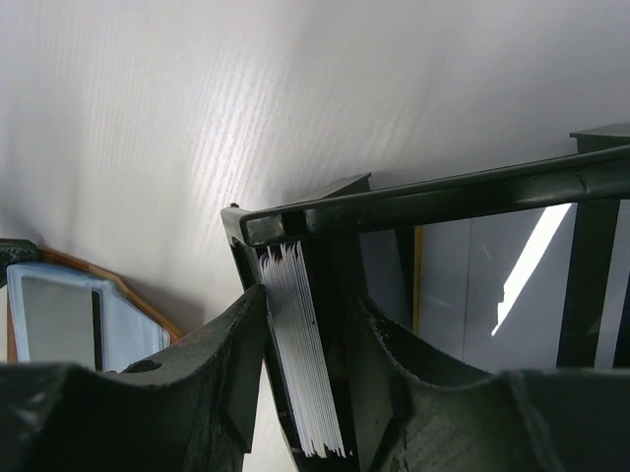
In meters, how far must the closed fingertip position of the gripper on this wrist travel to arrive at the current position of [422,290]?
0.06

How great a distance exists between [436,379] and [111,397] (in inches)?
1.98

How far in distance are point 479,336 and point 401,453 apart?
123mm

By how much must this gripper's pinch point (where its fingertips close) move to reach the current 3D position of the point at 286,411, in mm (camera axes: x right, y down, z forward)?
(-7, 47, 1)

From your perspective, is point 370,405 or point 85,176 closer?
point 370,405

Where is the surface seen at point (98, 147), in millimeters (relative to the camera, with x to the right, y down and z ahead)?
(-125, -53, 222)

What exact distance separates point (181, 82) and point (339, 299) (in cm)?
13.9

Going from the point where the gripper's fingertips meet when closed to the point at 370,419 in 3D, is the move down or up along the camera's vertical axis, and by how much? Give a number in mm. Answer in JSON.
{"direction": "down", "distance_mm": 20}

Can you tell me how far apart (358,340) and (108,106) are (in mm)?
194

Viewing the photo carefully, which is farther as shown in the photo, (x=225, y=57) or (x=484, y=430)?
(x=225, y=57)

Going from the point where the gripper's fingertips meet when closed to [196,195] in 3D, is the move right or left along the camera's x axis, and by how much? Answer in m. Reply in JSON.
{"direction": "left", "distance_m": 0.060}

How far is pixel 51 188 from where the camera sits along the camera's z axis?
244 millimetres

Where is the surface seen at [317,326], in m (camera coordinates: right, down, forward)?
(0.001, 0.031, 0.135)

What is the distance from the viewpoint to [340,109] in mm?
169

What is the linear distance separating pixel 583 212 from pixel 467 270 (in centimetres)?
4.9

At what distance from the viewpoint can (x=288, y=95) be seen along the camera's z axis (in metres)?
0.17

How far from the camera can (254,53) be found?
17.6 centimetres

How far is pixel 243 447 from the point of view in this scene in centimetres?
9.6

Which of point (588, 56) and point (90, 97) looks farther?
point (90, 97)

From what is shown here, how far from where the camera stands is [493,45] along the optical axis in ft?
0.47

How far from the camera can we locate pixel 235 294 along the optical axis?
215 millimetres

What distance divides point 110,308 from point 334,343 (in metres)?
0.17

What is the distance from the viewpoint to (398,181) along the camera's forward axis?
0.17 metres

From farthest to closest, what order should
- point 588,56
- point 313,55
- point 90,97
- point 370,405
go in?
point 90,97 > point 313,55 > point 588,56 > point 370,405

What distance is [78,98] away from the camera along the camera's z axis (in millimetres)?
218

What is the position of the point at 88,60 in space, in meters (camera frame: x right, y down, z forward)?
(-0.124, -0.098, 0.208)

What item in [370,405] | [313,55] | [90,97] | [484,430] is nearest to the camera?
[484,430]
